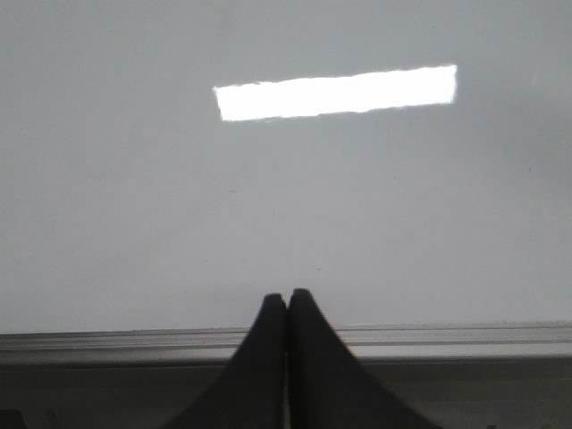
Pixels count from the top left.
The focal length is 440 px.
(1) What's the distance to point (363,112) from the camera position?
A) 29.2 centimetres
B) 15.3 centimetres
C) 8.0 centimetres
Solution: A)
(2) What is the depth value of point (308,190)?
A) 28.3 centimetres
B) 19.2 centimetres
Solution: A)
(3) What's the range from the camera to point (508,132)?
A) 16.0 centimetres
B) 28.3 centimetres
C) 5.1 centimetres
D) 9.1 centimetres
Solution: B)
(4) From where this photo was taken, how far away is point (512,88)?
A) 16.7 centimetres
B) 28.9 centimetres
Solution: B)
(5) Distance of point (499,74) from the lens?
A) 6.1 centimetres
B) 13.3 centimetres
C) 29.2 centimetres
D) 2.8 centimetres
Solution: C)
